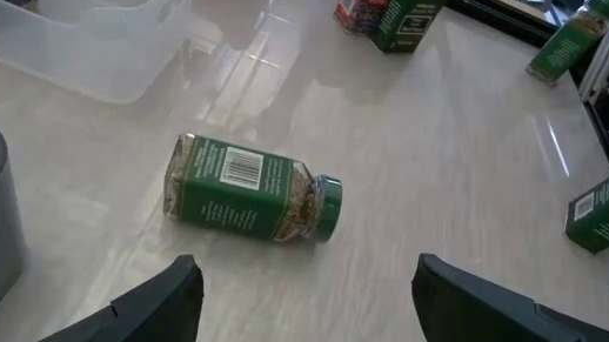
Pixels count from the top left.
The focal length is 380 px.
The side offset from the fingertips to the green-lidded spice jar near (x=240, y=189) works out to 2.9 cm left.
The approach-axis offset between the TCP and the green-lidded spice jar near (x=240, y=189) is 11.7 cm.
